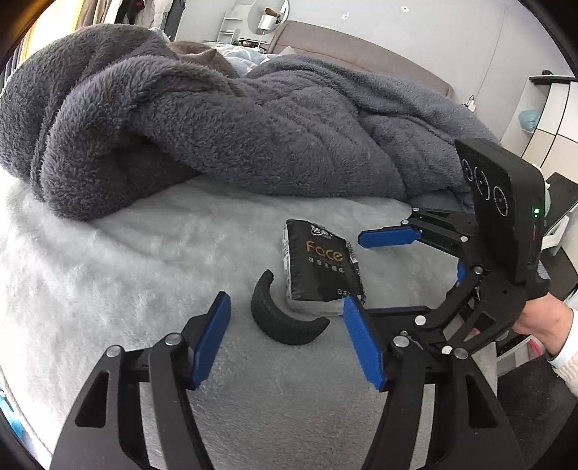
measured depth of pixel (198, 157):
142mm
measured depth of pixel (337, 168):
232mm
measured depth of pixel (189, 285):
122mm
